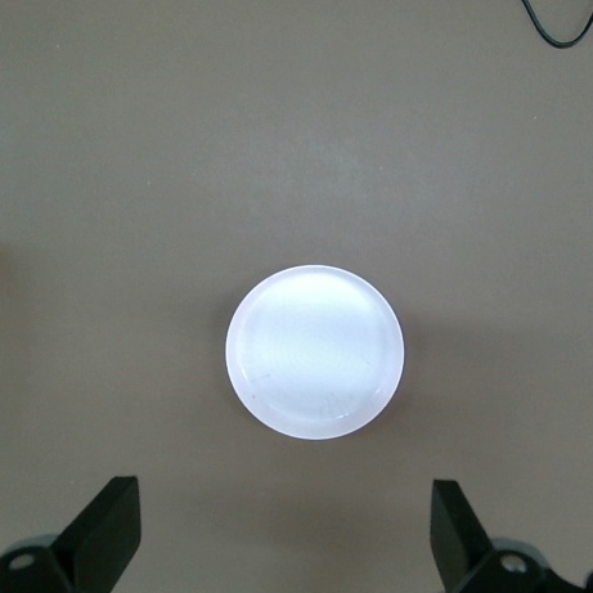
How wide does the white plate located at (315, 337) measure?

Maybe 18.5 centimeters.

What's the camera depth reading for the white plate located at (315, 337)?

Roughly 53.2 centimeters.

